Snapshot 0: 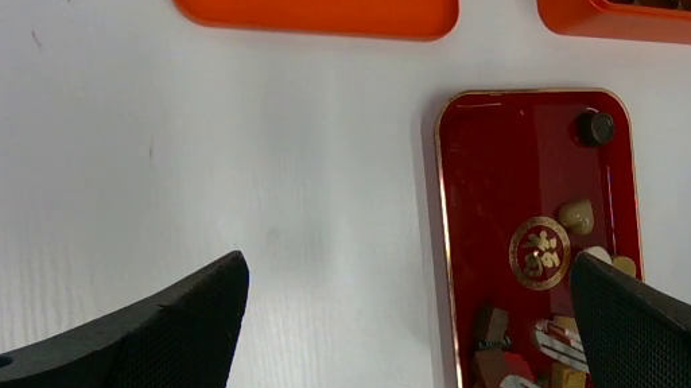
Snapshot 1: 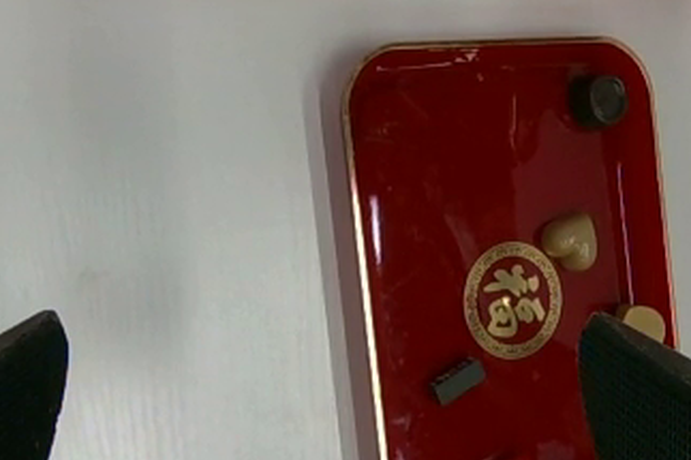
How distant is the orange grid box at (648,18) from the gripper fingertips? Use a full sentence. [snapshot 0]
The Euclidean distance from the gripper fingertips to the orange grid box at (648,18) is 325 mm.
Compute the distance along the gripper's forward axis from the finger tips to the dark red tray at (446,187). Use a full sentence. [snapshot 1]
Along the tool axis, the dark red tray at (446,187) sits beyond the tool tip by 181 mm.
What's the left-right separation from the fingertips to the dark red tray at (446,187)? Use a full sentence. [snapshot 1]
The lateral move that lines the hand up with the dark red tray at (446,187) is 53 mm right.
